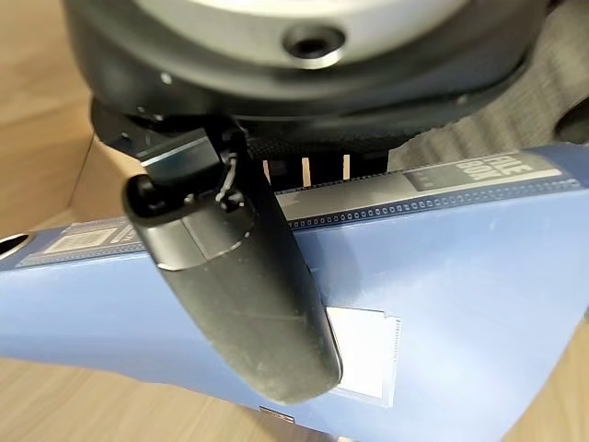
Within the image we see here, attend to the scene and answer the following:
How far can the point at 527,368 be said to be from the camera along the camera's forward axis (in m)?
0.090

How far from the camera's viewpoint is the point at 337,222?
0.223 feet

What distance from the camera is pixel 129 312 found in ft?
0.340

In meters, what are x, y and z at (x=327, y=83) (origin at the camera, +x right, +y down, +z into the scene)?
(0.005, -0.024, 0.044)

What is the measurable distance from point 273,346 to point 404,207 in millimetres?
45

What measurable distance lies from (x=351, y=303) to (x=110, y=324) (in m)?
0.098

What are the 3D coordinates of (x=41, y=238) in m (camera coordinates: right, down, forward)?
(-0.100, 0.003, 0.109)

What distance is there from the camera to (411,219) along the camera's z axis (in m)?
0.062

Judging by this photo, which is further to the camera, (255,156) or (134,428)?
(134,428)

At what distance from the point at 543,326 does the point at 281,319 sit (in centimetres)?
7.4

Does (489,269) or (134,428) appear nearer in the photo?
(489,269)

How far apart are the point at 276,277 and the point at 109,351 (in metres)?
0.123

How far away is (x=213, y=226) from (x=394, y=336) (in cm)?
7.5

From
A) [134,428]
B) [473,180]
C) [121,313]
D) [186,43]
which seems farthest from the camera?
[134,428]

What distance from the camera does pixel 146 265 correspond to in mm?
82

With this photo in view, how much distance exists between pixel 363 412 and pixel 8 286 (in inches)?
6.67

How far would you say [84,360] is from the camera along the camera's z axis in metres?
0.146

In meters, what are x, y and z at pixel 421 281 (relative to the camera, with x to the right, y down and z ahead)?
(0.035, 0.014, 0.075)

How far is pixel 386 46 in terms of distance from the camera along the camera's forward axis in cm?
4.1

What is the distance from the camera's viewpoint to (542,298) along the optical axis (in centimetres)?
7.0

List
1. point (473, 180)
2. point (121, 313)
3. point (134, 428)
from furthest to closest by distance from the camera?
1. point (134, 428)
2. point (121, 313)
3. point (473, 180)

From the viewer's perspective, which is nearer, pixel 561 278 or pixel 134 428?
pixel 561 278

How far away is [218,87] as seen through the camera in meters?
0.046
